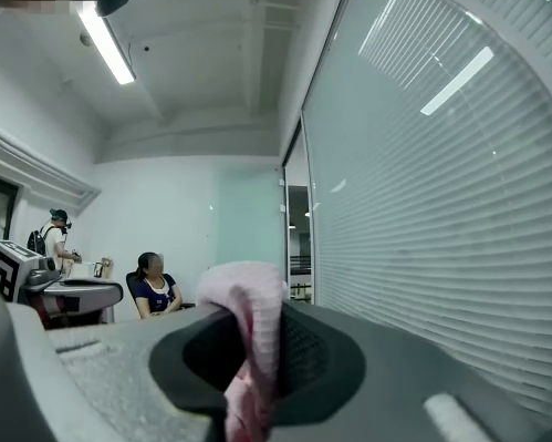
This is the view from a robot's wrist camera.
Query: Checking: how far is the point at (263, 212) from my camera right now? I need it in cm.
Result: 203.7 cm.
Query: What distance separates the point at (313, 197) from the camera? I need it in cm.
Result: 108.1 cm.
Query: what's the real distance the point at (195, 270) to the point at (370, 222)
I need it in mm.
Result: 1894 mm.
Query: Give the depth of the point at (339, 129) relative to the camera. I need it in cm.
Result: 76.6 cm.
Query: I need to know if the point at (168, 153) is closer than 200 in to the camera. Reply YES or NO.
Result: YES.
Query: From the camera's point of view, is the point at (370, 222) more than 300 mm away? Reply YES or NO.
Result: YES.
